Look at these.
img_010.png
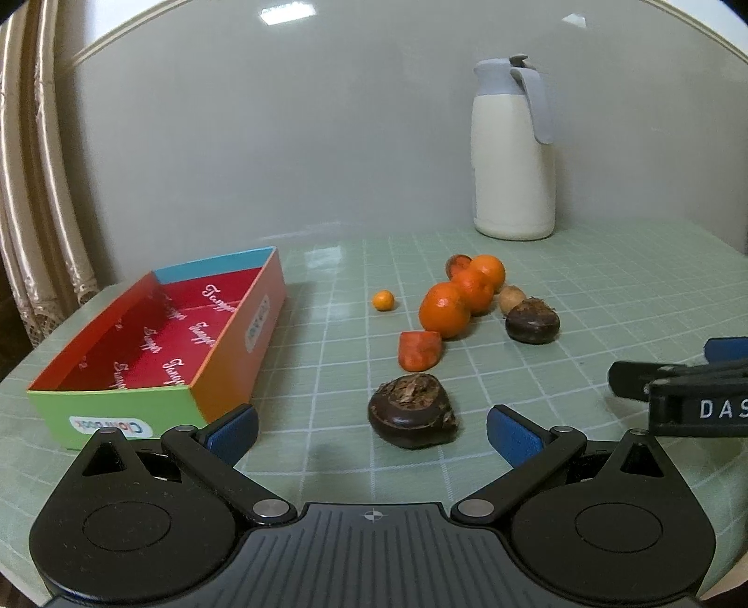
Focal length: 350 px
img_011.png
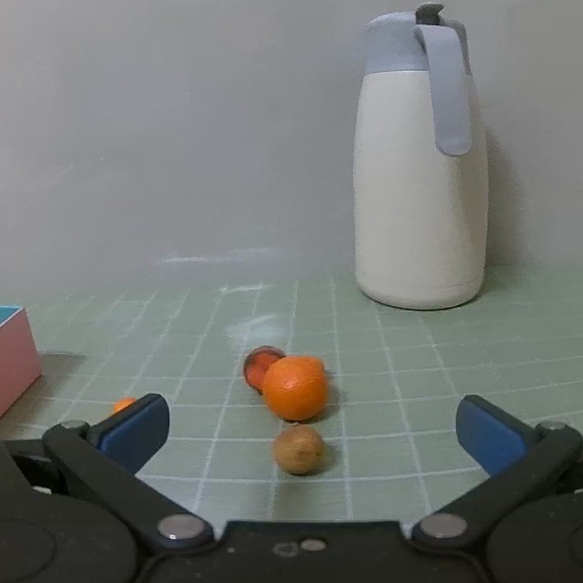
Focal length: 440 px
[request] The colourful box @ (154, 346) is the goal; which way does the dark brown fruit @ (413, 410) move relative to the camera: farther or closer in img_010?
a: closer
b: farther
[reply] b
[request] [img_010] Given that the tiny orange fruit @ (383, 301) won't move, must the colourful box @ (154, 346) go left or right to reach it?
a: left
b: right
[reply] b
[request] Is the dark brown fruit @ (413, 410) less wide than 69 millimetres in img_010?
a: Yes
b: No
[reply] a
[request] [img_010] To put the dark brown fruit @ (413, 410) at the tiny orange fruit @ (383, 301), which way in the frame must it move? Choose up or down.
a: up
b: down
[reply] a
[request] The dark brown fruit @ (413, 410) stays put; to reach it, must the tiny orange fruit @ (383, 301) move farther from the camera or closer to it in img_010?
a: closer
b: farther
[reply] a
